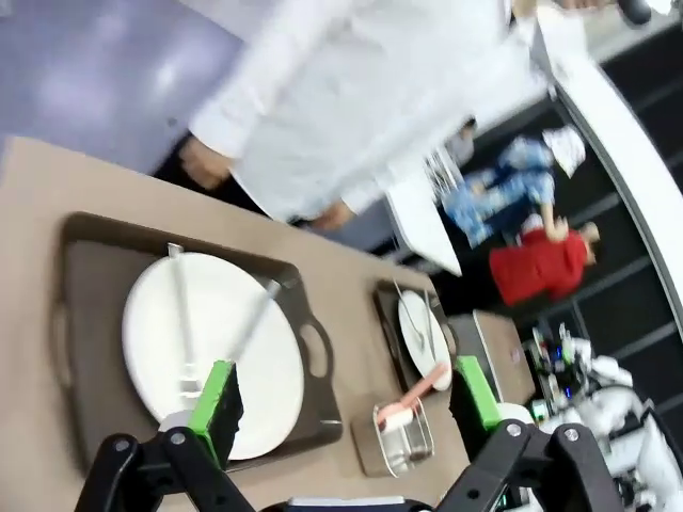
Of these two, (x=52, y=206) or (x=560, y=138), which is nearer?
(x=52, y=206)

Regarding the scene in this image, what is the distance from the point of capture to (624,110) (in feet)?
10.12

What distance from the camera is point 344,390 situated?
628 millimetres

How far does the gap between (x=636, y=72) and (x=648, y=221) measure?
170.7cm

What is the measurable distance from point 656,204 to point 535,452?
13.580 ft

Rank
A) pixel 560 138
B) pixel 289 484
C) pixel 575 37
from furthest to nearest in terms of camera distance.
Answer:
pixel 575 37, pixel 560 138, pixel 289 484

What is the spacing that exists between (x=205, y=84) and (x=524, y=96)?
3.66 meters

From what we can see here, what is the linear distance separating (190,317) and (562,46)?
4.58m

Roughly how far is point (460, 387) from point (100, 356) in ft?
1.16

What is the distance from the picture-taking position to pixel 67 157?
0.38 m

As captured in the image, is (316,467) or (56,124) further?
(56,124)

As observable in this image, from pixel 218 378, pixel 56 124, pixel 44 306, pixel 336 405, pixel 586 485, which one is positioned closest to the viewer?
pixel 586 485

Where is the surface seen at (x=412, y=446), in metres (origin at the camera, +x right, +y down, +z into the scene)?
(0.141, 0.360, 0.690)

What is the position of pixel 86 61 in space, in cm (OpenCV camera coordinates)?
(-126.1, -100.0, 145.3)

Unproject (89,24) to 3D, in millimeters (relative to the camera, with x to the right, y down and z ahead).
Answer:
(-1383, -1311, 1520)

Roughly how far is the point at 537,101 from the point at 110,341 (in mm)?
4938

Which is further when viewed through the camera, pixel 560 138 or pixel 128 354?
pixel 560 138

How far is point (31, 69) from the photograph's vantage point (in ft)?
3.82

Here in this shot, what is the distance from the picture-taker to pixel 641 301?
300.5cm

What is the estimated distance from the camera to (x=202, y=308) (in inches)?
17.91

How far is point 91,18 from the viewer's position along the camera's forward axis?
153.9cm

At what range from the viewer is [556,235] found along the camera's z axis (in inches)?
71.21

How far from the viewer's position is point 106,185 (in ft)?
1.36
